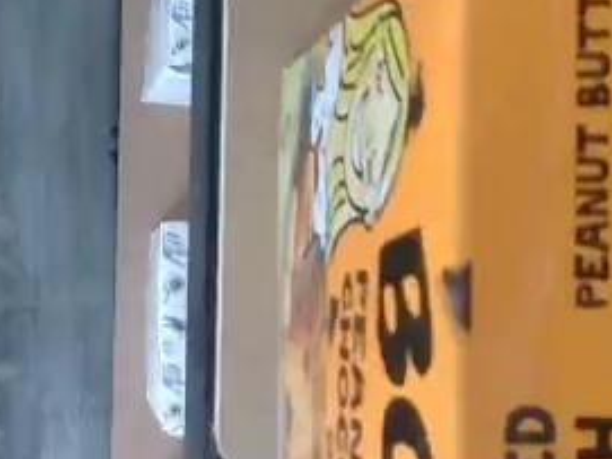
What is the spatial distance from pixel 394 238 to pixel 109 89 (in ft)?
2.84

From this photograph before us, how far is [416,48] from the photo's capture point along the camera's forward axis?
0.613 feet

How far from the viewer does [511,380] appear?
169mm

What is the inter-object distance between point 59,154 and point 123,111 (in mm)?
91

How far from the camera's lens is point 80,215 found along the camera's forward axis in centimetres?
102.8

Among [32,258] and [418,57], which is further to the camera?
[32,258]

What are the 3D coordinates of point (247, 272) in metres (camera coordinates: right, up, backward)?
(-0.014, -0.010, -0.314)

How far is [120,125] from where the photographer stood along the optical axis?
0.96 metres

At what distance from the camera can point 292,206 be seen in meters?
0.29

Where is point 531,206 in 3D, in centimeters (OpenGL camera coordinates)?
(2.8, 0.3, -17.0)

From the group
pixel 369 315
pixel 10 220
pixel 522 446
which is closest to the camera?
pixel 522 446

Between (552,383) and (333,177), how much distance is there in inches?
3.23

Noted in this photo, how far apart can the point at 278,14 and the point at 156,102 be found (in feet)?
2.15

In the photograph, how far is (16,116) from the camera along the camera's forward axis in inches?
40.26

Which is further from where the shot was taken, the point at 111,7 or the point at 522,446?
the point at 111,7

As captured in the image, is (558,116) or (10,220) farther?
(10,220)

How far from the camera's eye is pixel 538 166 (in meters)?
0.17

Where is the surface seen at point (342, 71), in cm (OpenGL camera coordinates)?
(0.6, 2.8, -24.3)

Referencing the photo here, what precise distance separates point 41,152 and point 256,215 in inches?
29.01

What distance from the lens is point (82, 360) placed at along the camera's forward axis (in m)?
1.02

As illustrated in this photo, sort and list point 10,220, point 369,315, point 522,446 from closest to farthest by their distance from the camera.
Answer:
point 522,446 → point 369,315 → point 10,220

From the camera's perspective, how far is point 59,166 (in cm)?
102.7

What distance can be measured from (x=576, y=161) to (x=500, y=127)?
0.01m
